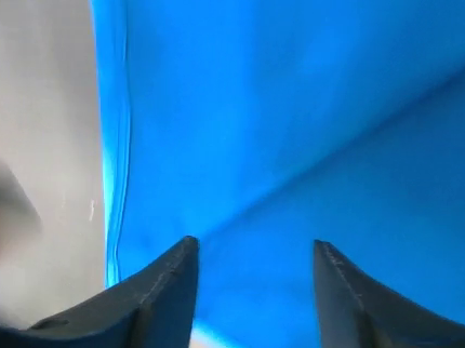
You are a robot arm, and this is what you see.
Query: Relative to the gripper, how far over to the left or right is the napkin located at (347, 101)?
Result: 3.5 cm to the right
Query: Forward gap along the tool axis between gripper tips and the napkin located at (347, 101)?
Result: 5.1 cm
